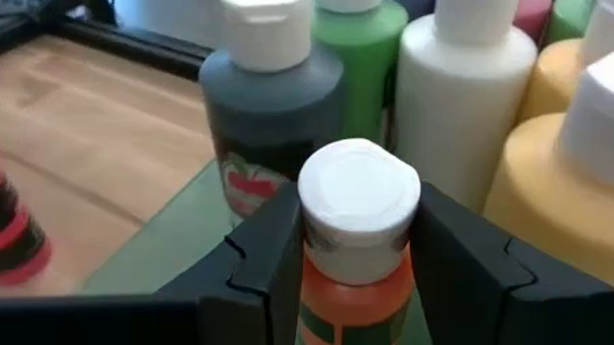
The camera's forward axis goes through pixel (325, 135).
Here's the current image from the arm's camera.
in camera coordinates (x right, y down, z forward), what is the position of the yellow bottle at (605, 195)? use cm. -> [6.5, 1.5, 10.1]
